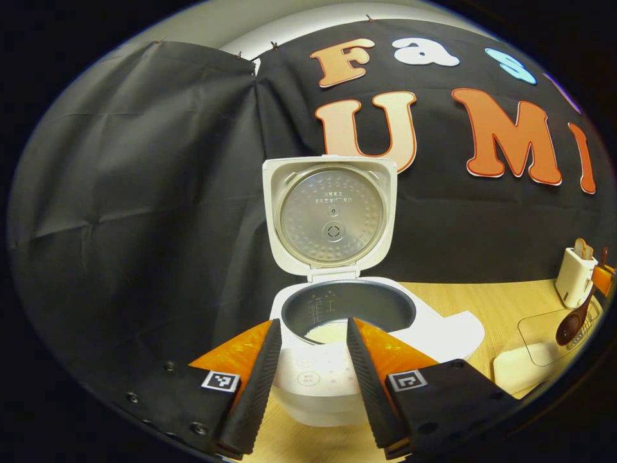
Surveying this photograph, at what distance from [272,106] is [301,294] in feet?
2.782

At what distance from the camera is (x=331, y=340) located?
1.078 ft

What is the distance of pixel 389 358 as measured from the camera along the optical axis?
8.4 centimetres

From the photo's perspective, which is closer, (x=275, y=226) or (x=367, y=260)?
(x=275, y=226)

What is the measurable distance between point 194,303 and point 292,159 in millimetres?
551

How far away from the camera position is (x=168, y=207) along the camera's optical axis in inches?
19.20

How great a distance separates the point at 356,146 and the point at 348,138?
4.1 centimetres

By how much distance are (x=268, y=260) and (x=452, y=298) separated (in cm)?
63.1

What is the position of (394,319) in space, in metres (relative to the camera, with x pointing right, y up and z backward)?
(0.149, -0.174, -0.305)

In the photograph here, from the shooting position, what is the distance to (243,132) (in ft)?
2.309

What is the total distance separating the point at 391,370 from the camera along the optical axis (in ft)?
0.235

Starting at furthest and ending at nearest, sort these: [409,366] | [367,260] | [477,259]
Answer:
1. [477,259]
2. [367,260]
3. [409,366]

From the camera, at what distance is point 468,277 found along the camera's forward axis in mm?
478

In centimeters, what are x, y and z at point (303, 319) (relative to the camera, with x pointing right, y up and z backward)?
(-1.0, -17.9, -33.7)

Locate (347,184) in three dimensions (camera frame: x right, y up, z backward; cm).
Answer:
(6.7, 9.2, -34.1)

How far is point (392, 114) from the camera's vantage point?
1.475 ft

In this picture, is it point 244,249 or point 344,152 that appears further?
point 244,249

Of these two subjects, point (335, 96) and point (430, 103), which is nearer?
point (430, 103)

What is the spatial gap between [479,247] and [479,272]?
0.097 metres

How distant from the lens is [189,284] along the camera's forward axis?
53.0 centimetres

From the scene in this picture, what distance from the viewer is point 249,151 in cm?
72.7

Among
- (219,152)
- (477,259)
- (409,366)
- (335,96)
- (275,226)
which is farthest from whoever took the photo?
(219,152)

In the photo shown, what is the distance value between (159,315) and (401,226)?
0.766 m
